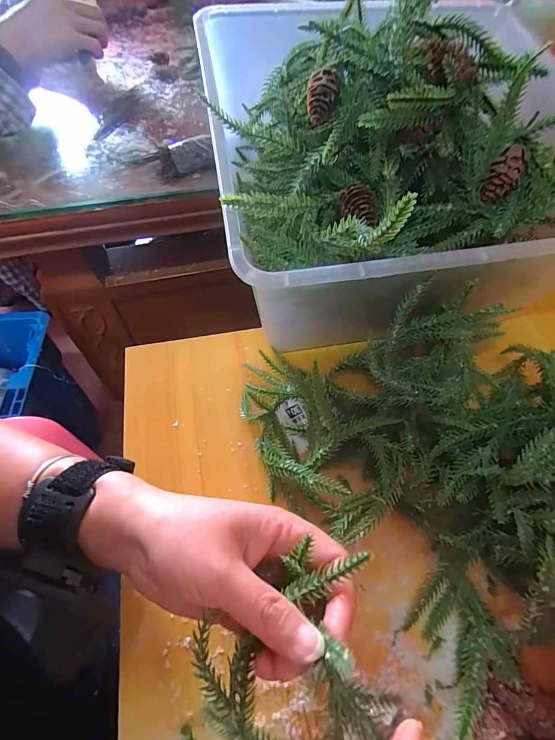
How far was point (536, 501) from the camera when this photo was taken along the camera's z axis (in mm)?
217

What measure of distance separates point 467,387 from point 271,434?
148 mm

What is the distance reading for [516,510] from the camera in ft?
0.714

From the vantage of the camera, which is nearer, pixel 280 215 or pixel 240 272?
pixel 240 272

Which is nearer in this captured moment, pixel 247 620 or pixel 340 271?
pixel 247 620

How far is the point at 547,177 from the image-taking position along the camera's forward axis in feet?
0.739

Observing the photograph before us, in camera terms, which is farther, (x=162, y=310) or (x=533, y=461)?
(x=162, y=310)

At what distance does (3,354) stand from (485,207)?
2.606 feet

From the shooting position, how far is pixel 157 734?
201mm

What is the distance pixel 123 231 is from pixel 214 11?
0.242 meters

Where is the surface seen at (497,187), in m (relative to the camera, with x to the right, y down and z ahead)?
(0.136, -0.113, 0.230)

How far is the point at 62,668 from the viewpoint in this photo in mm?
260

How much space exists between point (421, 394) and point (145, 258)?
0.535 metres

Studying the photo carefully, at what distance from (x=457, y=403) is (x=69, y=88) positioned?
2.603ft

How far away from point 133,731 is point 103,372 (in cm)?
58.4

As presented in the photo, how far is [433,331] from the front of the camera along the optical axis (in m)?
0.257

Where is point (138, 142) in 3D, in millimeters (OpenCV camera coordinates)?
(-183, -301, 490)

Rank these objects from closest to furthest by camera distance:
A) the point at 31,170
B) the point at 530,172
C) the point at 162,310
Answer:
1. the point at 530,172
2. the point at 31,170
3. the point at 162,310

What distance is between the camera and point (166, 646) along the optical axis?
22.3cm

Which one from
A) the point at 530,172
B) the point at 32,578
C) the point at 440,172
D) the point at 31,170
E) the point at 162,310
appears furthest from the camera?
the point at 162,310

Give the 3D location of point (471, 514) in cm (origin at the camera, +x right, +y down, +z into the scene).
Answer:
(13.1, 9.8, 25.1)

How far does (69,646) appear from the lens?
26.4cm

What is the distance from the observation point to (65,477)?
209 mm
